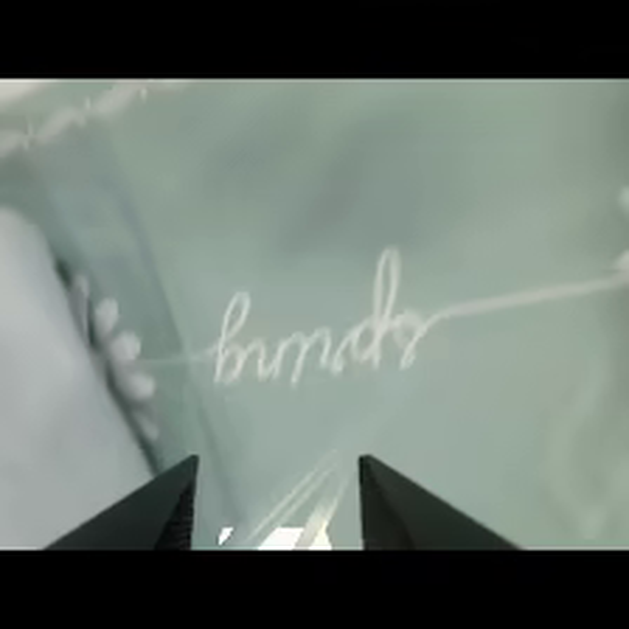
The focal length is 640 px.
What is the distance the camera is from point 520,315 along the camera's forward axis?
21.8 cm

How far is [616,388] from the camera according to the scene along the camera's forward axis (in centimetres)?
21.2

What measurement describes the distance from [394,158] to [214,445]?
0.15 metres

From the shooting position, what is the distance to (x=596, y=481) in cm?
22.5

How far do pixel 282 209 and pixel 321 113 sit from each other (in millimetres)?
38

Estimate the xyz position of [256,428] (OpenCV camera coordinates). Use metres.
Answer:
(-0.007, 0.035, 0.286)

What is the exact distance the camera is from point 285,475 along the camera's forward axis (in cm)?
28.9

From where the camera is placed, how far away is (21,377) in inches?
12.50

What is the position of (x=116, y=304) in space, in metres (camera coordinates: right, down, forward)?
(-0.073, -0.021, 0.301)

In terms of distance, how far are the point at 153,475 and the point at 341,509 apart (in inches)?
3.87

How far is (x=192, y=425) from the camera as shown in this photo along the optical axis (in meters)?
0.30

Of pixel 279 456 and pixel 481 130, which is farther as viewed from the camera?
pixel 279 456

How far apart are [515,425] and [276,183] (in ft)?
0.41

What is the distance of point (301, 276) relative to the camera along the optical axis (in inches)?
9.91

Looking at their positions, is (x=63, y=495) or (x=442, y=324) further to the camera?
(x=63, y=495)

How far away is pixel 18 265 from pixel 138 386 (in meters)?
0.08

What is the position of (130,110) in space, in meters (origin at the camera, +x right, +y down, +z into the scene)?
(-0.059, -0.099, 0.267)

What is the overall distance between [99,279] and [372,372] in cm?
13.6

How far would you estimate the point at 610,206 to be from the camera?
0.647ft

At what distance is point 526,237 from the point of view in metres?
0.21
